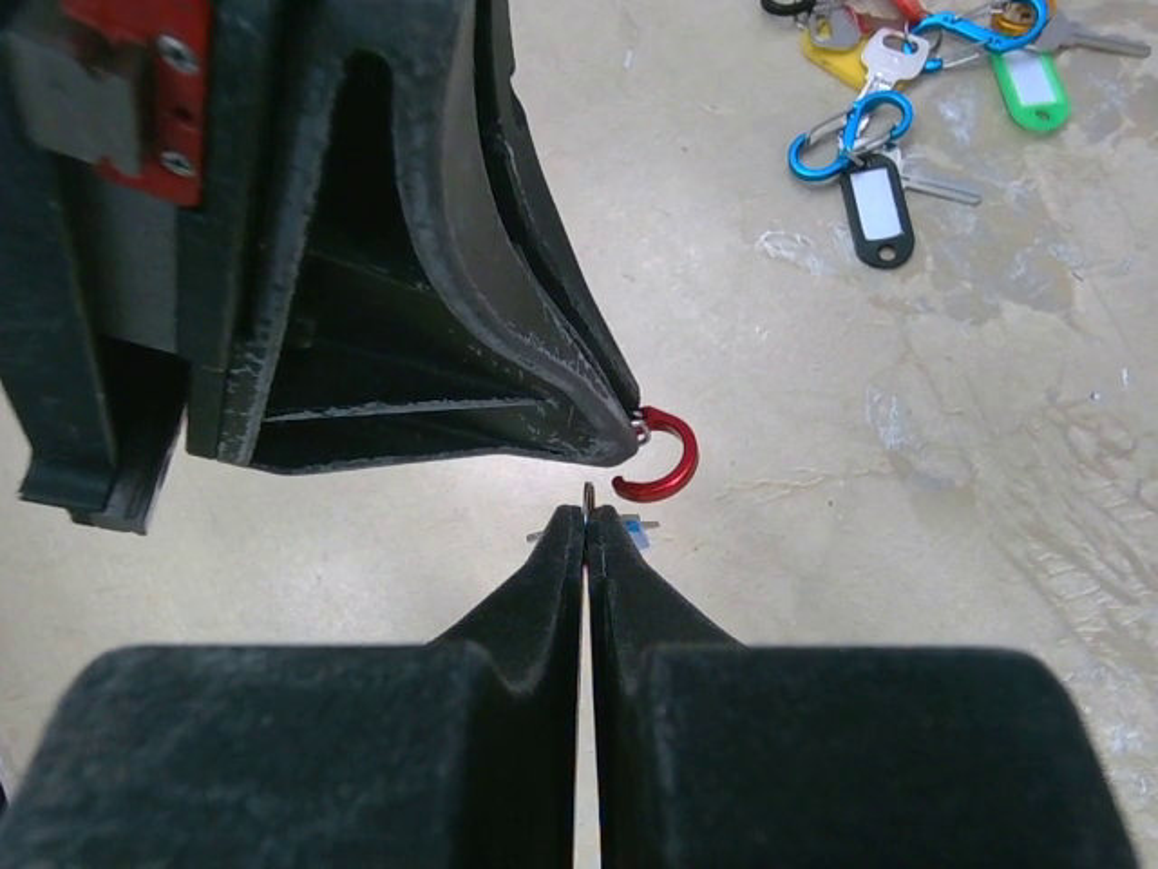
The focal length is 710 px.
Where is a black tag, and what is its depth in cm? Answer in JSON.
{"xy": [874, 203], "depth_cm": 27.6}
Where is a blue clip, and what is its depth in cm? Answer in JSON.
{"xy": [882, 98], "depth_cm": 28.1}
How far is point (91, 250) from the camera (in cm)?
6.3
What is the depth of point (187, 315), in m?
0.071
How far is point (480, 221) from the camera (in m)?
0.084
